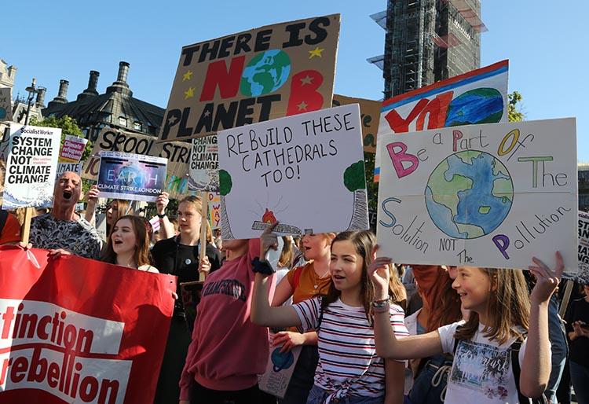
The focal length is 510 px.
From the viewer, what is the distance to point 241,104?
4.87 meters

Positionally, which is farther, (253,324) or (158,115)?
(158,115)

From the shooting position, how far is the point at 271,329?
142 inches

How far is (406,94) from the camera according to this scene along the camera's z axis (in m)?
4.73

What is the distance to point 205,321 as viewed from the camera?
3238mm

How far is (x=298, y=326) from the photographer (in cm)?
316

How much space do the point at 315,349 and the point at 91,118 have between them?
66294mm

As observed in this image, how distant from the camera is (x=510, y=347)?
7.17 feet

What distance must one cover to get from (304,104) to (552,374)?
9.55 ft

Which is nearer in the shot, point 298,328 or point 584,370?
point 298,328

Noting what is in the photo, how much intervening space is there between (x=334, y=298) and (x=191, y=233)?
2042 mm

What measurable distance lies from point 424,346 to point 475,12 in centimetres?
5722

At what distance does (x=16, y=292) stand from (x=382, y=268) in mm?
2660

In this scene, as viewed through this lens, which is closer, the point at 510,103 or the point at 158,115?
the point at 510,103

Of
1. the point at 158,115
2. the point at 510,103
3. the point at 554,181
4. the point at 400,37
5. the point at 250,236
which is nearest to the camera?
the point at 554,181

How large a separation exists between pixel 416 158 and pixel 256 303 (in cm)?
122

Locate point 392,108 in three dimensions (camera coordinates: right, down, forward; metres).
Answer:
(0.93, -0.89, 4.83)

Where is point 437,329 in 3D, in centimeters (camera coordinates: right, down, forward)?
(78, 70, 279)

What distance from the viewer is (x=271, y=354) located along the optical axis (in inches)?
130

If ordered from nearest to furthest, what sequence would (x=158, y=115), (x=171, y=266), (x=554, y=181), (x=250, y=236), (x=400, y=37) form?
(x=554, y=181), (x=250, y=236), (x=171, y=266), (x=400, y=37), (x=158, y=115)

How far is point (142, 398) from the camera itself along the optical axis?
3471mm

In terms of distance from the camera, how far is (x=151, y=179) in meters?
5.51

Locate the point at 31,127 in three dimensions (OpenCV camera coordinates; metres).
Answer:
(-2.25, -0.63, 4.33)
